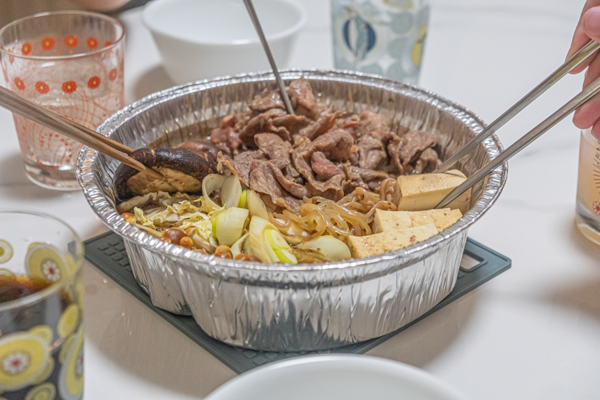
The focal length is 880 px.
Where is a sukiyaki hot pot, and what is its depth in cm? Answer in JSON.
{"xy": [295, 204], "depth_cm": 53.4}
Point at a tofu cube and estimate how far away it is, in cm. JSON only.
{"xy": [414, 219], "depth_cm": 48.4}
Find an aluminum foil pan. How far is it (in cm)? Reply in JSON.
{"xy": [294, 287], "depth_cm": 42.8}
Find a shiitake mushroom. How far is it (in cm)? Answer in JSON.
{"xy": [166, 165], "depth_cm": 50.4}
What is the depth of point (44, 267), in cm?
39.6
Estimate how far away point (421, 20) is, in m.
0.656
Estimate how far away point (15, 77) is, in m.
0.551
